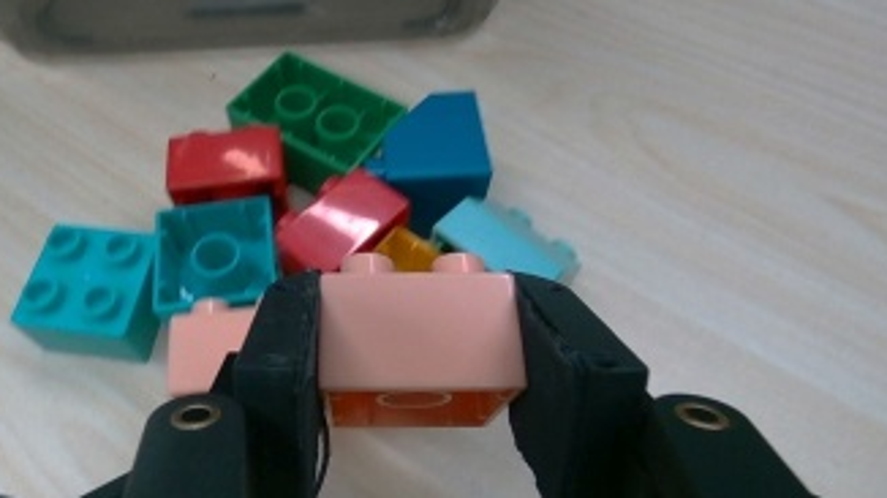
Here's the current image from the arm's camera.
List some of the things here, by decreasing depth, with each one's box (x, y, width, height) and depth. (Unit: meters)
- teal toy brick: [226, 52, 179, 141], 0.185 m
- light blue toy brick: [152, 196, 126, 122], 0.163 m
- red toy brick: [166, 125, 122, 90], 0.162 m
- light blue toy brick: [367, 93, 125, 144], 0.162 m
- yellow toy brick: [375, 226, 66, 46], 0.160 m
- light blue toy brick: [11, 226, 150, 136], 0.154 m
- red toy brick: [275, 169, 133, 103], 0.153 m
- light blue toy brick: [433, 199, 147, 84], 0.145 m

